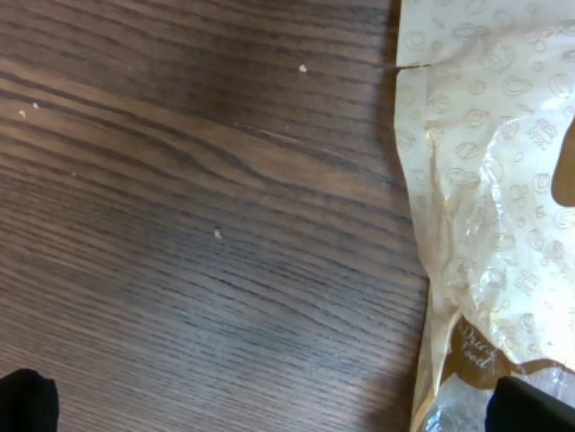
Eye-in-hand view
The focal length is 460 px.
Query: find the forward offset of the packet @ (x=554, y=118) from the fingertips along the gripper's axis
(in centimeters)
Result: Looks like 4.4 cm.
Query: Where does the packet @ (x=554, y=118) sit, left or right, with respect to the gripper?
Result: Should be right.
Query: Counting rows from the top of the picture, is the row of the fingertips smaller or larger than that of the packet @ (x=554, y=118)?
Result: The row number is larger for the fingertips.
